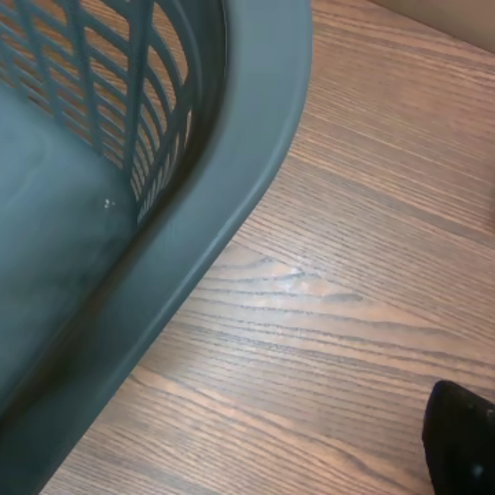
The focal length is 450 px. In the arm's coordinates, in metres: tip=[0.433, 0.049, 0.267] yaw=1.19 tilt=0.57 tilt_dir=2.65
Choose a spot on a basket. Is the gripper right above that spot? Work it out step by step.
Basket: pixel (14, 151)
Where the gripper would land: (155, 327)
Gap right in the picture ≈ -0.119 m
Gap up in the picture ≈ 0.140 m
Picture right, in the arm's axes = (cos(yaw), sin(yaw)) = (cos(1.19), sin(1.19)) = (0.372, 0.928)
Picture up, in the arm's axes = (-sin(yaw), cos(yaw)) = (-0.928, 0.372)
Move = gap right * picture right + gap up * picture up = -0.119 * (0.372, 0.928) + 0.140 * (-0.928, 0.372) = (-0.174, -0.058) m
New position = tip + move = (0.433, 0.049) + (-0.174, -0.058) = (0.259, -0.009) m
Length of the move = sqrt((-0.174)^2 + (-0.058)^2) = 0.183 m
Lined up (within 0.02 m)? 0.183 >= 0.02, so no
